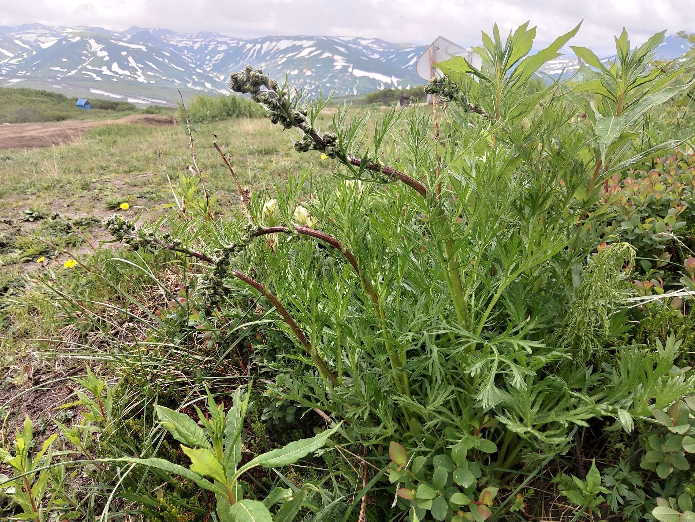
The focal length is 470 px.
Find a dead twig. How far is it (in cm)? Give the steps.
Pixel: (195, 161)
Endpoints: (179, 92), (210, 219)
Size in pixels = √((210 - 179)² + (219 - 92)²) = 131 px
Actual size ≈ 19.7 cm
Distance = focal length · actual size / size in pixels = 470 · 19.7 / 131 = 70.7 cm
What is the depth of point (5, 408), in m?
0.709
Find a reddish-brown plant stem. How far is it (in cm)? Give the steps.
Pixel: (271, 299)
Endpoints: (153, 239), (336, 377)
Size in pixels = √((336 - 153)² + (377 - 239)²) = 229 px
Actual size ≈ 21.4 cm
Distance = focal length · actual size / size in pixels = 470 · 21.4 / 229 = 43.9 cm
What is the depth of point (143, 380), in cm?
65.0
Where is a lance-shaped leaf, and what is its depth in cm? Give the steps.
Pixel: (287, 452)
Endpoints: (232, 480), (342, 422)
Size in pixels = √((342 - 232)² + (480 - 422)²) = 124 px
Actual size ≈ 10.4 cm
Distance = focal length · actual size / size in pixels = 470 · 10.4 / 124 = 39.4 cm
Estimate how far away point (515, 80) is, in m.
0.420
